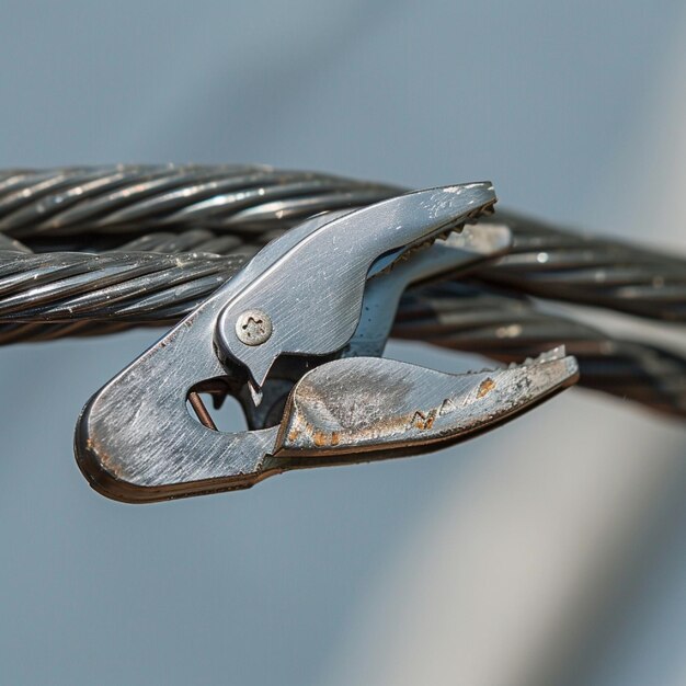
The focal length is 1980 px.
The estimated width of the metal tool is 4.0 centimetres.
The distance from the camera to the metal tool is 34.4 centimetres.
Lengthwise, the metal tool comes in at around 8.3 centimetres.
